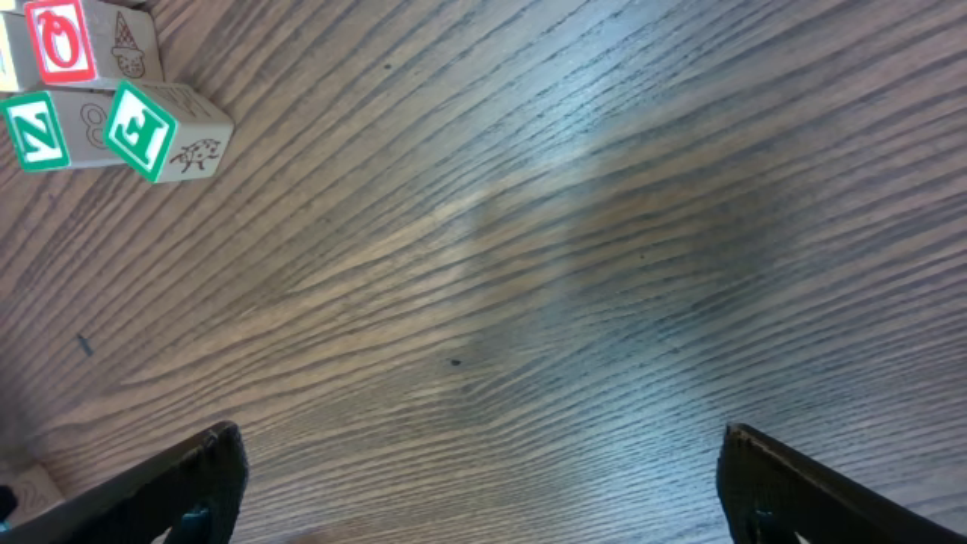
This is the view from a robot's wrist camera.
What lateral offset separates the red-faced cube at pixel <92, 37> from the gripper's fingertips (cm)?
15.0 cm to the left
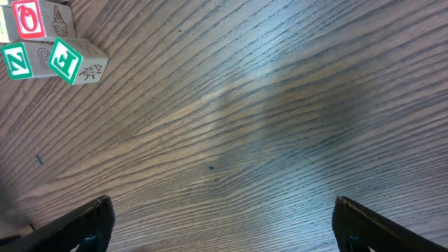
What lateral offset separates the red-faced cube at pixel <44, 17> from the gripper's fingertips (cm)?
14.9 cm to the left
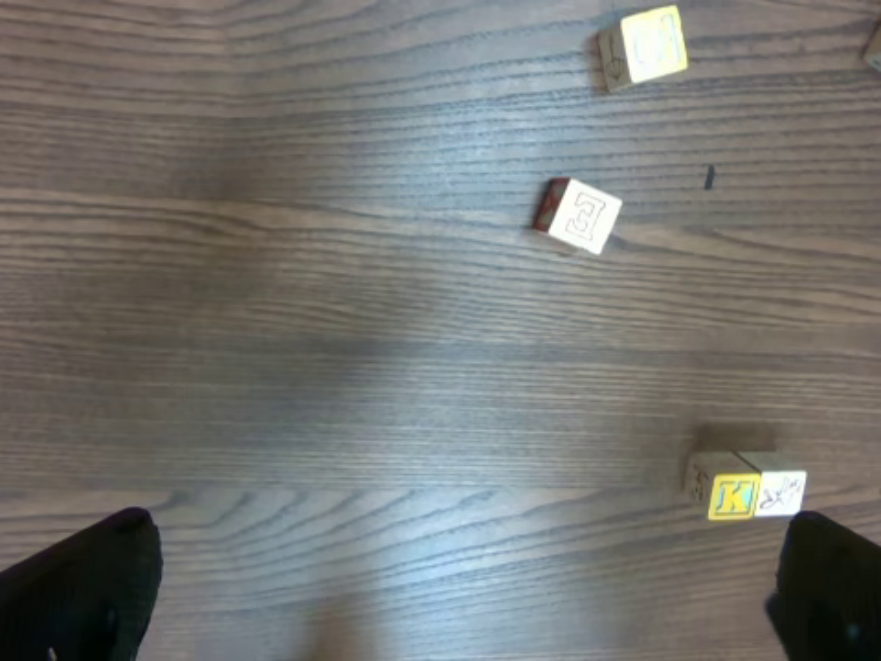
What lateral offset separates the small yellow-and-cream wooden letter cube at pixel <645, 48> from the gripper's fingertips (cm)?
8.9 cm to the right
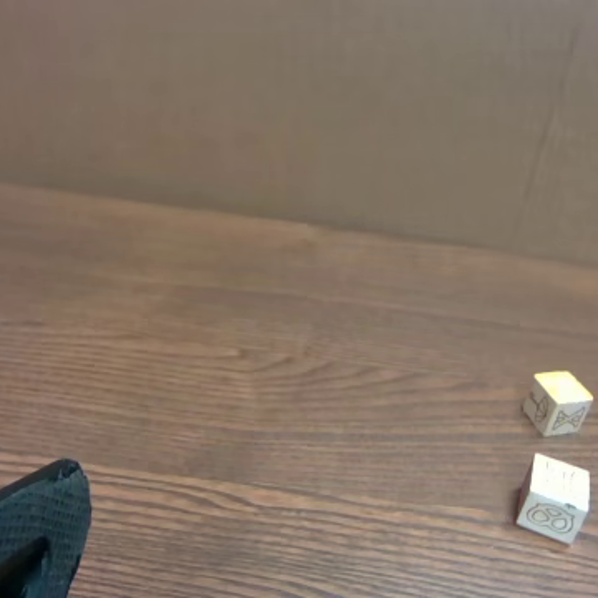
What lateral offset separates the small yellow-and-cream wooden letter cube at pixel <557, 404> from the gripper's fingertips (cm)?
12.6 cm to the right
